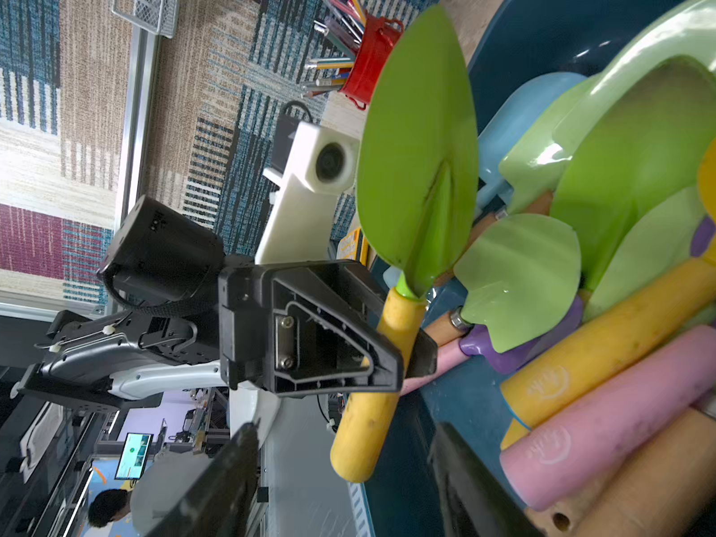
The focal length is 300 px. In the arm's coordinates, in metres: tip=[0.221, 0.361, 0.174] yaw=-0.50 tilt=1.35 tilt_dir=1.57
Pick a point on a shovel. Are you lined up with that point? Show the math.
Shovel: at (418, 146)
Where the gripper would land if lowered straight down: (557, 449)
Gap right in the image ≈ 0.038 m, ignoring height (the point only appears left of the landing spot because of the viewpoint)
Gap up in the image ≈ 0.093 m
Image right, in the arm's axes = (cos(yaw), sin(yaw)) = (cos(-0.50), sin(-0.50)) = (0.878, -0.479)
Image up, in the arm's axes = (-sin(yaw), cos(yaw)) = (0.479, 0.878)
Move = gap right × image right + gap up × image up = 0.038 × (0.878, -0.479) + 0.093 × (0.479, 0.878) = (0.078, 0.063) m
Goal = tip + move = (0.221, 0.361) + (0.078, 0.063) = (0.299, 0.424) m
Length of the move = √(0.078² + 0.063²) = 0.100 m
Lined up (within 0.02 m)? 0.100 ≥ 0.02, so no
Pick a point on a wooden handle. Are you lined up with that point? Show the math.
Wooden handle: at (370, 409)
Where the gripper would land if lowered straight down: (557, 449)
Gap right in the image ≈ -0.041 m
Gap up in the image ≈ 0.015 m
Image right, in the arm's axes = (cos(yaw), sin(yaw)) = (cos(-0.50), sin(-0.50)) = (0.878, -0.479)
Image up, in the arm's axes = (-sin(yaw), cos(yaw)) = (0.479, 0.878)
Move = gap right × image right + gap up × image up = -0.041 × (0.878, -0.479) + 0.015 × (0.479, 0.878) = (-0.029, 0.033) m
Goal = tip + move = (0.221, 0.361) + (-0.029, 0.033) = (0.192, 0.394) m
Length of the move = √((-0.029)² + 0.033²) = 0.044 m
Lined up (within 0.02 m)? 0.044 ≥ 0.02, so no
